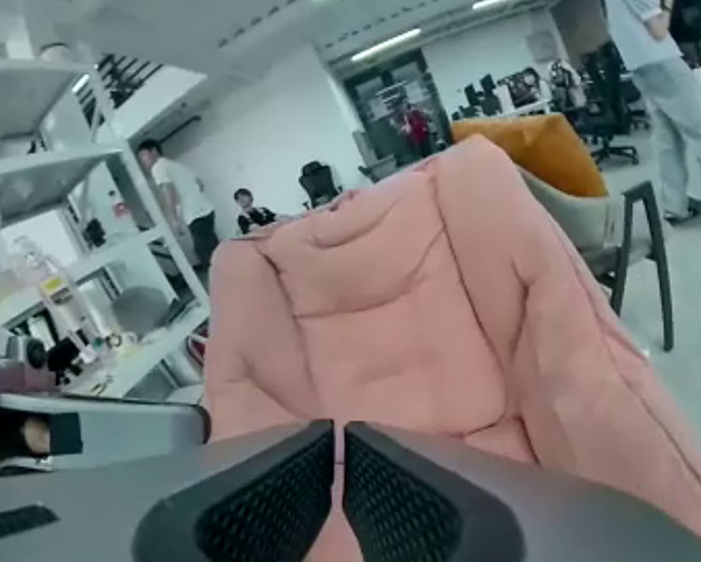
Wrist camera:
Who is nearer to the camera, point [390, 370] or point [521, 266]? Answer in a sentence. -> That's point [521, 266].
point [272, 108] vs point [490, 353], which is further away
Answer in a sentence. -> Point [272, 108] is farther.
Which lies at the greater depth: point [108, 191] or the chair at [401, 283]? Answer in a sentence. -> That's point [108, 191].
